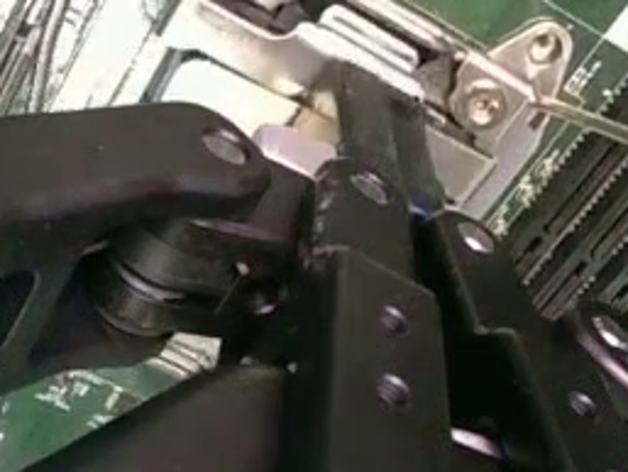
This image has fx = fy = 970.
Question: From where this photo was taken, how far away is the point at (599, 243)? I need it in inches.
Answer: 7.1 in from the camera.

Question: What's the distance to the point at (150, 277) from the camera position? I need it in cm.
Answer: The camera is 10.7 cm from the point at (150, 277).

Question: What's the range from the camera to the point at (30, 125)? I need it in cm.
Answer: Looks like 9.7 cm.

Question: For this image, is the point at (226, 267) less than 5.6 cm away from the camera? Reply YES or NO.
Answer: NO

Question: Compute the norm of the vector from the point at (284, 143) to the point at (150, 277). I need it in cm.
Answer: Roughly 3.5 cm in a straight line.

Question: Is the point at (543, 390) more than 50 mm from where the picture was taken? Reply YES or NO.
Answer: YES

